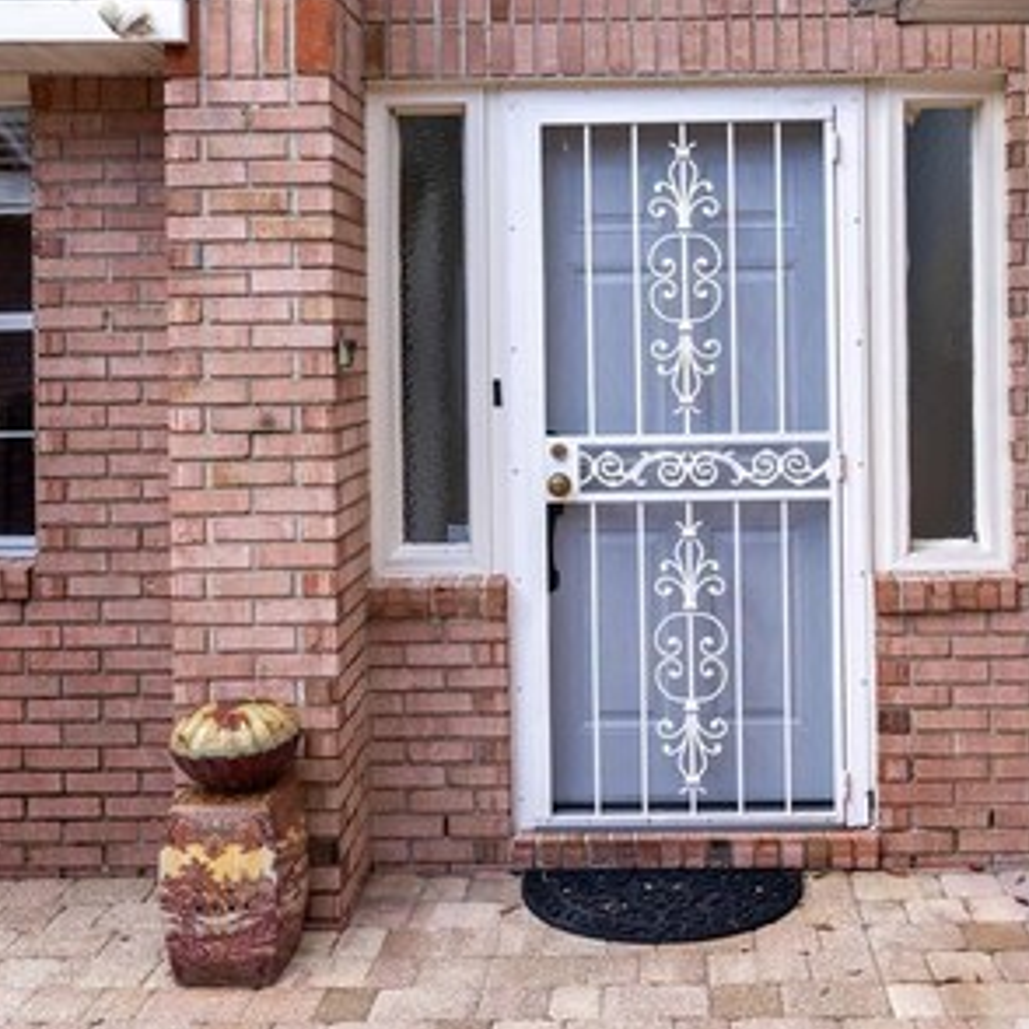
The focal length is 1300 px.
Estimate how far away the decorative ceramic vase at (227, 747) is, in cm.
343.2
